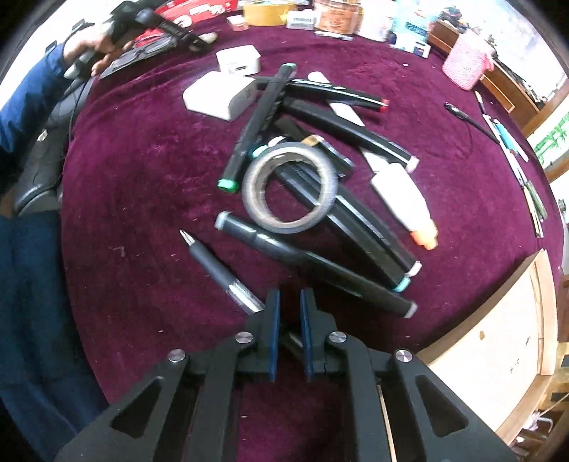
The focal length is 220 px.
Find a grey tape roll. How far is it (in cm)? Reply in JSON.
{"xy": [283, 153], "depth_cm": 13.8}
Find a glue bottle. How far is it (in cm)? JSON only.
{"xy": [392, 182], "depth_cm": 13.9}
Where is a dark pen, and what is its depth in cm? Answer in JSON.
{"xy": [234, 288], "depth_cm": 13.2}
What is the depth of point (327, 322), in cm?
8.8
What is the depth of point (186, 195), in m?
0.155
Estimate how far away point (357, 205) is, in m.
0.143
